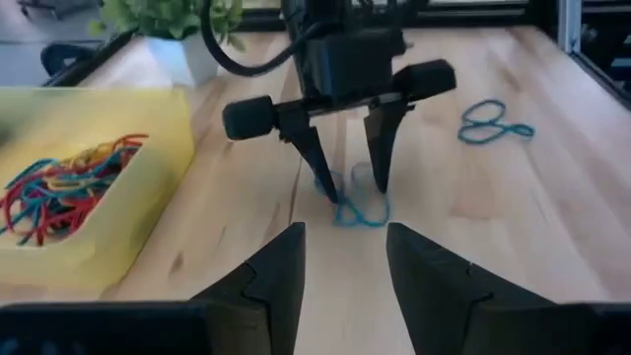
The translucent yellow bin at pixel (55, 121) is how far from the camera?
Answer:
13.8 inches.
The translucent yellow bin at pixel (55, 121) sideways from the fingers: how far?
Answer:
11.9 inches to the left.
